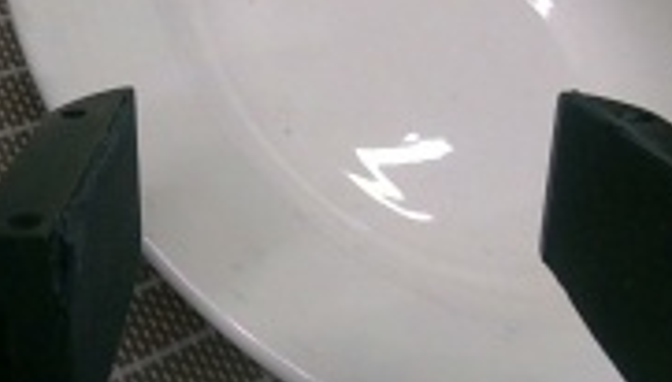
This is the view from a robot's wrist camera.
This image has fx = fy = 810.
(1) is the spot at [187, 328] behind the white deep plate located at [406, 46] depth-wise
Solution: No.
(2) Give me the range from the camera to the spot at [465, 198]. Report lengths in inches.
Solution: ~7.3 inches.
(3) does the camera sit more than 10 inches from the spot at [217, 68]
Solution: No.
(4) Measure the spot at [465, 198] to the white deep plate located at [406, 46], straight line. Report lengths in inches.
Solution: ~1.6 inches.
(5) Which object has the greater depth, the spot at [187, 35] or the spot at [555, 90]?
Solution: The spot at [555, 90].
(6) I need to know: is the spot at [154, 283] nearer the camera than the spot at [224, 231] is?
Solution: No.
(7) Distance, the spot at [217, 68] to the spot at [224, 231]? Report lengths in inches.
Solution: ~1.8 inches.
